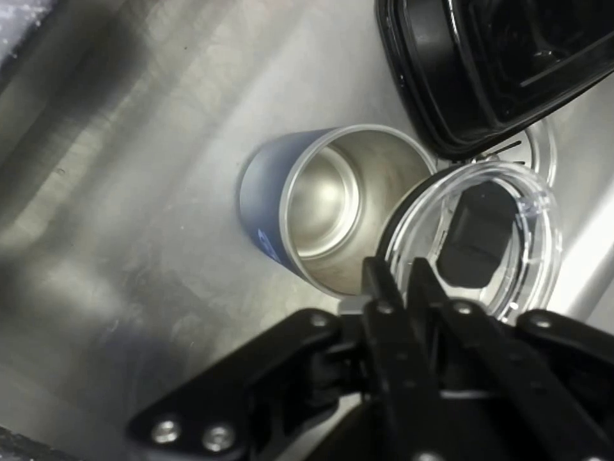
Along the viewing direction, how far away is the sink at 174,263?
A: 5 cm
B: 31 cm
C: 9 cm
D: 17 cm
B
please estimate depth for the spot at pixel 168,321
A: 21 cm
B: 47 cm
C: 31 cm
D: 71 cm
C
Camera-to-spot at pixel 123,408 range?
A: 49 cm
B: 25 cm
C: 35 cm
D: 18 cm
B
Would you say the spot at pixel 47,235 or the spot at pixel 460,196 is farther from the camera?
A: the spot at pixel 47,235
B: the spot at pixel 460,196
A
